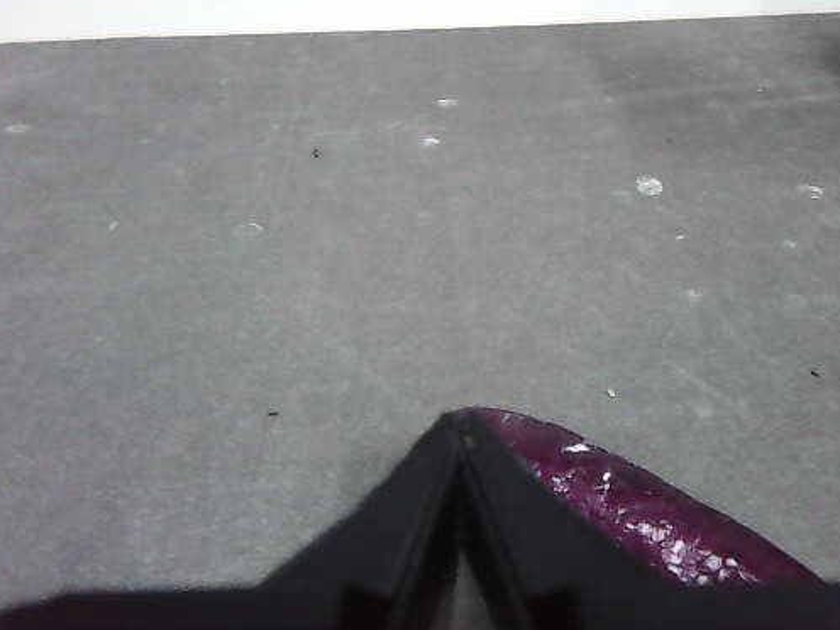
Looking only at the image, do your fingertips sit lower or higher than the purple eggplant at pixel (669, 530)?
higher
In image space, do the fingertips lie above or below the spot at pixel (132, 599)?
above
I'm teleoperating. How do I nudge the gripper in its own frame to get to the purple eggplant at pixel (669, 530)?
right 5.6 centimetres, down 6.3 centimetres, forward 6.5 centimetres
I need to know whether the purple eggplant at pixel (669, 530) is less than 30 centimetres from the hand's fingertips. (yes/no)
yes
